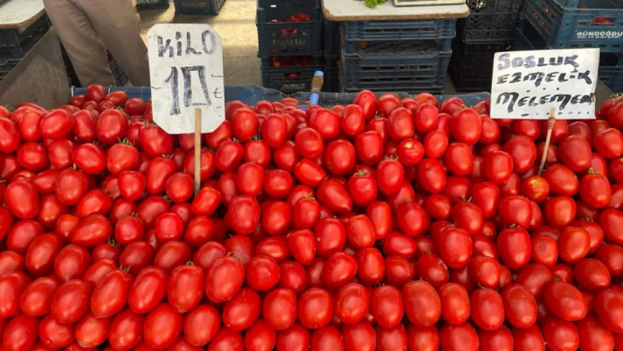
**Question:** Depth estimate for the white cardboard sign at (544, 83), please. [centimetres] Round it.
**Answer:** Maybe 139 centimetres.

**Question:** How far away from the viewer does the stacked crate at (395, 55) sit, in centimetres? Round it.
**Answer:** Maybe 249 centimetres.

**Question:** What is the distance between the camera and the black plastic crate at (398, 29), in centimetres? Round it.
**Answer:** Close to 244 centimetres.

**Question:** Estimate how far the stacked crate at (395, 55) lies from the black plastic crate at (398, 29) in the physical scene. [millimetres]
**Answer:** About 100 millimetres apart.

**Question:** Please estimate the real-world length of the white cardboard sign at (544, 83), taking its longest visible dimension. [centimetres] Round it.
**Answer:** Roughly 23 centimetres.

